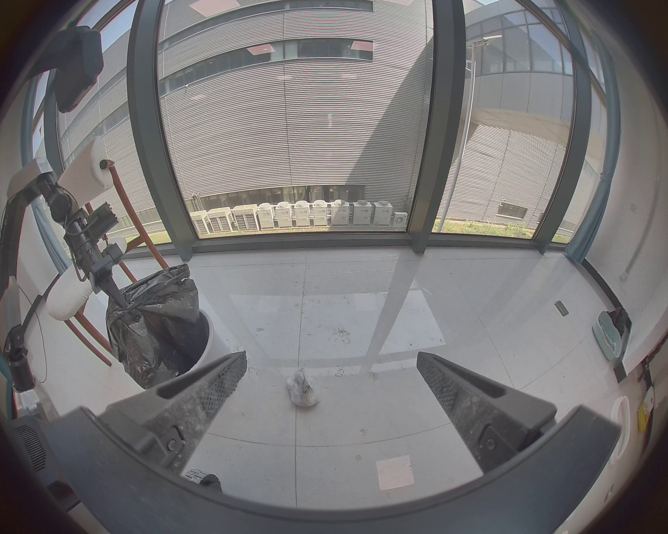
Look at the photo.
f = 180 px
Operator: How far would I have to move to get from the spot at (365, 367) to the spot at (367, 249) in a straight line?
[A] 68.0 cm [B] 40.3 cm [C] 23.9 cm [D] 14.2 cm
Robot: [A] 68.0 cm
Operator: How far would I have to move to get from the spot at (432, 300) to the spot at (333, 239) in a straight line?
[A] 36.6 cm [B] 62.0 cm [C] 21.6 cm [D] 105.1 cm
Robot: [B] 62.0 cm
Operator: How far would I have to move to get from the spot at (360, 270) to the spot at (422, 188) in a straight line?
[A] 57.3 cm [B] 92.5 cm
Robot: [A] 57.3 cm
